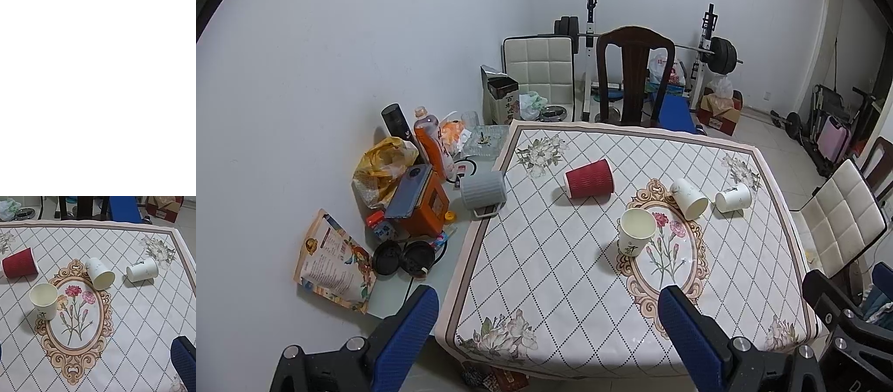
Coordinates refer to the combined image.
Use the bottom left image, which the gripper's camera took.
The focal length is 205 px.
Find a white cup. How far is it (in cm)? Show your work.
Location: (99, 273)
Opposite edges: (94, 257), (107, 288)
Size in pixels = √((107 − 94)² + (288 − 257)²) = 34 px
Real size ≈ 10.2 cm
Depth = focal length × real size / size in pixels = 205 × 10.2 / 34 = 61.5 cm
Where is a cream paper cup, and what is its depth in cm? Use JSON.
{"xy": [43, 301], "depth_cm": 50.6}
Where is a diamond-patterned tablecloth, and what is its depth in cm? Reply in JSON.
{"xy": [119, 335], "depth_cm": 53.5}
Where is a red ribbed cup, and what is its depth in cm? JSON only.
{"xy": [20, 262], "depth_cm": 60.3}
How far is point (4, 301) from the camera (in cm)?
58.8
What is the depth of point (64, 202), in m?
1.394
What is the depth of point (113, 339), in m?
0.528
